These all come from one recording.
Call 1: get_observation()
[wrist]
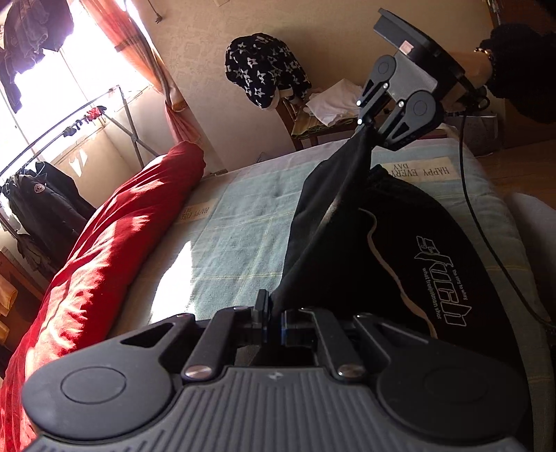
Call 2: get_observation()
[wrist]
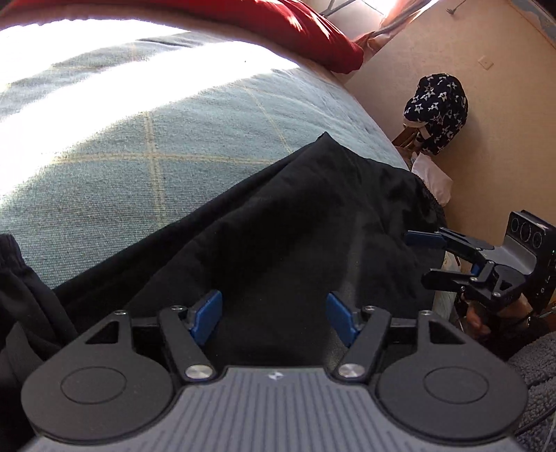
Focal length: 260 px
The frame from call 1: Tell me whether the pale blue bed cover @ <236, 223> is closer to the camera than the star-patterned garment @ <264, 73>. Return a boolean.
true
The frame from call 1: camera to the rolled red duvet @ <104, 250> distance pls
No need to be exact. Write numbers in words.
fifty-eight centimetres
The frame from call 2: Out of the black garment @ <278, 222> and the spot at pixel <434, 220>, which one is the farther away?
the spot at pixel <434, 220>
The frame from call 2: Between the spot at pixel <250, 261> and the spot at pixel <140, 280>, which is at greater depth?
the spot at pixel <250, 261>
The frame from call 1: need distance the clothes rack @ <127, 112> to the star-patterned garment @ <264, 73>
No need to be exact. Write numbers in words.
one hundred fifty-four centimetres
